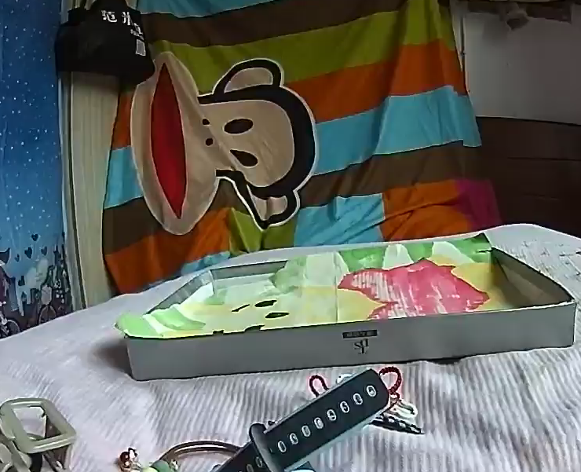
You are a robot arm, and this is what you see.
### Could you check which is nearer to the camera, the spot at pixel (x=158, y=173) or the spot at pixel (x=272, y=431)?
Should be the spot at pixel (x=272, y=431).

### what's the real distance the spot at pixel (x=272, y=431) to the spot at pixel (x=173, y=364)
In metres, please.
About 0.191 m apart.

### Compute the depth difference, the spot at pixel (x=173, y=364) minus the spot at pixel (x=285, y=454). In metres, please.
Just about 0.178 m.

